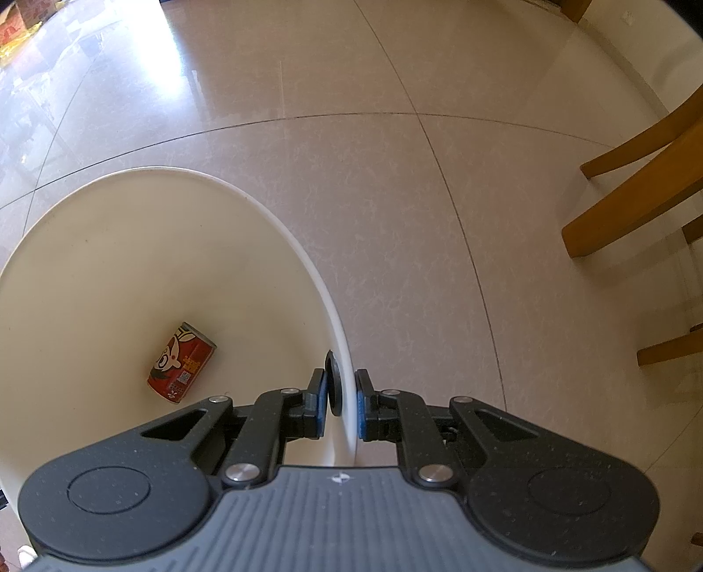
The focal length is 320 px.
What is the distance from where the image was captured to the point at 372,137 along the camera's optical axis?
1.409ft

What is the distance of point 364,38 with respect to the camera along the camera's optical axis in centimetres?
48.9

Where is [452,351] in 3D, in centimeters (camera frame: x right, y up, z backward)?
(14.2, -5.2, -37.8)

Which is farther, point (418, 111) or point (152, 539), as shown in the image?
point (418, 111)

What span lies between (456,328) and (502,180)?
270mm

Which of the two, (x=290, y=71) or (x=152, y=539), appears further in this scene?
(x=290, y=71)

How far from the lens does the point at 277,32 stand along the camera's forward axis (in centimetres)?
47.1

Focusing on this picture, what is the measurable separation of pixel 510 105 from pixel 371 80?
30.2 centimetres

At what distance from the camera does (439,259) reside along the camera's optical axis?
0.40m

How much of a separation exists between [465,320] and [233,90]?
501mm

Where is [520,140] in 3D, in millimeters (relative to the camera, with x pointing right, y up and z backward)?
(348, 319, -480)

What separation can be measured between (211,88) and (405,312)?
0.48 meters

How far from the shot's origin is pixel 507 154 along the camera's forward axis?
463 mm

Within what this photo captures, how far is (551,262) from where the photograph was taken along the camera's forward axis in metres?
0.43

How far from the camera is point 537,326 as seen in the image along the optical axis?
40.2 cm

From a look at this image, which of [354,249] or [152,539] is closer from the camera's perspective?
[152,539]

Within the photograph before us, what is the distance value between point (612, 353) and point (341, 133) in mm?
591

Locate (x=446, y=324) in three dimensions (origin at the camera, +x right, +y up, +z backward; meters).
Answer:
(0.135, -0.019, -0.384)

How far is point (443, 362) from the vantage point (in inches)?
14.70

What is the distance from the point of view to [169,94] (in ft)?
1.36

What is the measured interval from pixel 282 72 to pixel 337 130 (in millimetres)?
173
